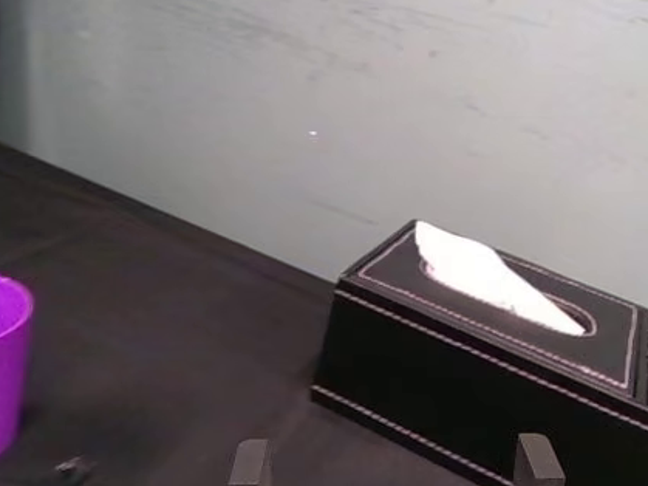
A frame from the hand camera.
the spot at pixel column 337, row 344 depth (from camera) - 0.373 m
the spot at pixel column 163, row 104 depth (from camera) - 0.905 m
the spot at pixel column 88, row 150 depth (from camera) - 1.008 m
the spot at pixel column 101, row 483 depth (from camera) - 0.311 m
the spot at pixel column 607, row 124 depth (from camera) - 0.626 m
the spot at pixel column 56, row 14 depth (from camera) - 0.951 m
